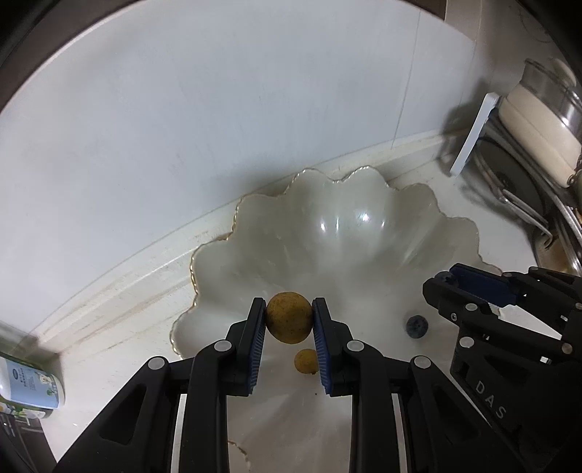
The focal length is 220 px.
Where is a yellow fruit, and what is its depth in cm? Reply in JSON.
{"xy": [290, 316], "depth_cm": 10.4}
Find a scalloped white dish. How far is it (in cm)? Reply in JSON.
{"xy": [354, 242], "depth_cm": 22.5}
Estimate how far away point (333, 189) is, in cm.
20.8
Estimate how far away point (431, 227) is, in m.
0.195
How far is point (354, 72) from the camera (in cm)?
14.3
